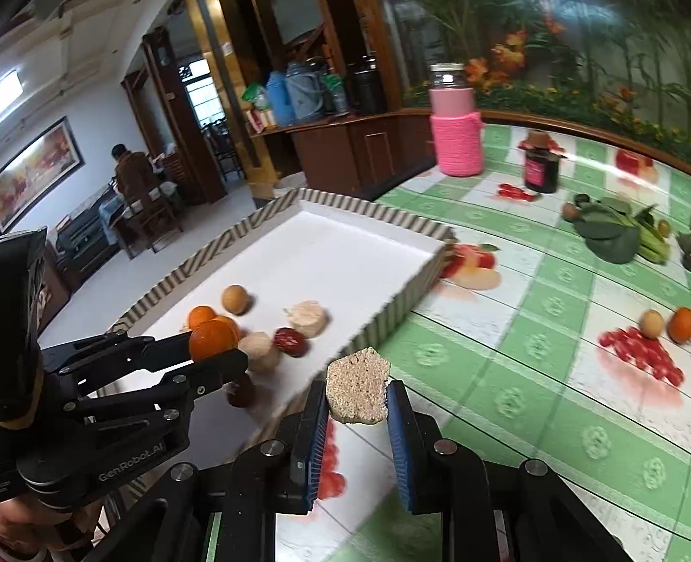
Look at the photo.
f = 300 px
**What's the camera depth reading for the surface at (536, 117)?**
862 mm

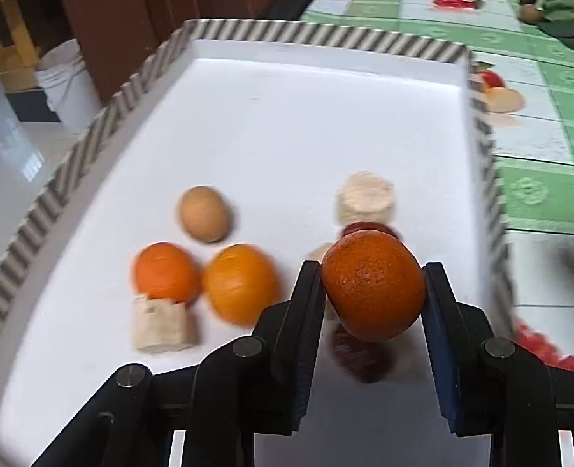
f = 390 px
**What's the camera depth reading for the surface at (488, 71)?**
272 mm

